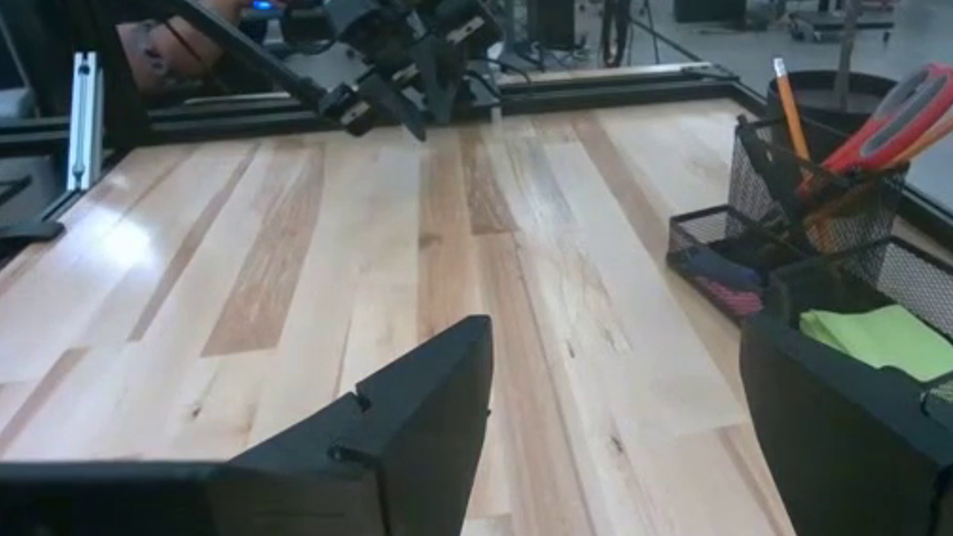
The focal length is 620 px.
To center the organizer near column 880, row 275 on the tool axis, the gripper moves 20.6 centimeters to the right and 11.7 centimeters down.
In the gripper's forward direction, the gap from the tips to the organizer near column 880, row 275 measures 28.6 centimeters.
